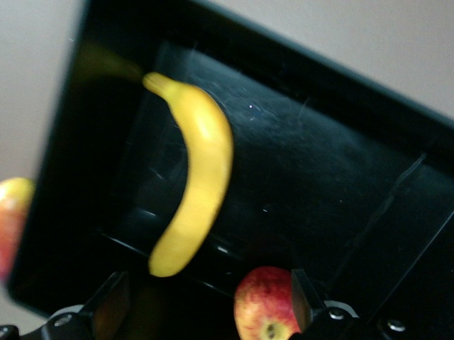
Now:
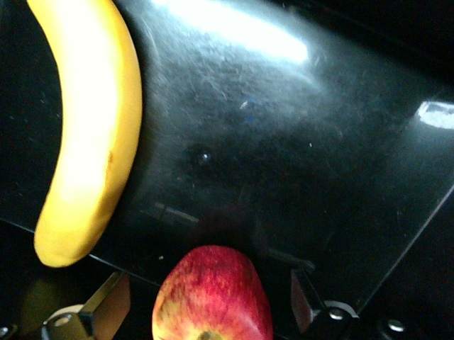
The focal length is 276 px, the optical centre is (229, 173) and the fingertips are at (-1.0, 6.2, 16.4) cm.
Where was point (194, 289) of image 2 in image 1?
[267, 295]
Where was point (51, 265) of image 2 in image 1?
[159, 276]
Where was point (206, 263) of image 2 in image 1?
[269, 279]
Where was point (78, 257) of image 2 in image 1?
[179, 270]
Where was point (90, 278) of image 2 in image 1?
[179, 285]
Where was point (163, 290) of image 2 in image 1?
[239, 295]
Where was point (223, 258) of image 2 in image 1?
[279, 275]
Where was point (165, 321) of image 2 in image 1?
[249, 316]
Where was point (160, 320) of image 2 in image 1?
[244, 315]
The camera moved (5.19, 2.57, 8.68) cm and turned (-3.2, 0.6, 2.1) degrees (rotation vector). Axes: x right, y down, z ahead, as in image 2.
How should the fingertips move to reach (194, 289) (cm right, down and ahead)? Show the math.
Same point in image 1: (267, 295)
Lens distortion: small
Corrected for the turn = (267, 295) rotated by (3.2, -0.6, -2.1) degrees = (267, 275)
Disparity in x = 267 − 194 = 73 px
Pixels from centre = 267 − 229 = 38 px
Depth = (focal length × move right − pixels from centre × move ahead) ÷ disparity = (276 × 5.19 − 38 × 8.68) ÷ 73 = (1432.44 − 329.84) ÷ 73 = 1102.6 ÷ 73 = 15.1 cm
Right of the camera = (x − centre x) × depth ÷ focal length = (194 − 229) × 15.1 ÷ 276 = -1.9 cm
Down from the camera = (y − centre y) × depth ÷ focal length = (289 − 173) × 15.1 ÷ 276 = 6.3 cm
From the fingertips = (right, down, depth) − fingertips = (-1.9, 6.3, 15.1) − (-1.0, 6.2, 16.4) = (-0.9, 0.1, -1.3) cm
Between the fingers? yes
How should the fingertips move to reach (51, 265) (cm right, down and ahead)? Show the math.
Same point in image 1: (159, 276)
Lens distortion: small
Corrected for the turn = (159, 276) rotated by (3.2, -0.6, -2.1) degrees = (161, 262)
Disparity in x = 161 − 51 = 110 px
Pixels from centre = 161 − 229 = -68 px
Depth = (focal length × move right − pixels from centre × move ahead) ÷ disparity = (276 × 5.19 − (-68) × 8.68) ÷ 110 = (1432.44 − (-590.24)) ÷ 110 = 2022.68 ÷ 110 = 18.4 cm
Right of the camera ≈ -12.0 cm
Down from the camera ≈ 6.3 cm
From the fingertips = (right, down, depth) − fingertips = (-12.0, 6.3, 18.4) − (-1.0, 6.2, 16.4) = (-11.0, 0.1, 2.0) cm
Between the fingers? no
